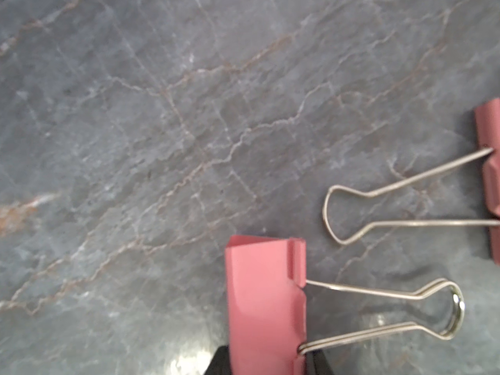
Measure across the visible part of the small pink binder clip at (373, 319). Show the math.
Actual size: about 8.3 cm
Edges: (229, 326), (463, 315)
Size in pixels = sqrt((463 - 229)^2 + (326 - 315)^2) = 234 px
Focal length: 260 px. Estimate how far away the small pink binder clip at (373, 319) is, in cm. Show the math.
Distance from the camera = focal length * actual size / size in pixels = 260 * 8.3 / 234 = 9.2 cm
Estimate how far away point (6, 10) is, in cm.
9.6
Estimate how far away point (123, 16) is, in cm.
9.3
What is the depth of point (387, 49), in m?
0.088
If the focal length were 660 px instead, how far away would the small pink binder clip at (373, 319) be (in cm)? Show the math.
Distance from the camera = focal length * actual size / size in pixels = 660 * 8.3 / 234 = 23.4 cm
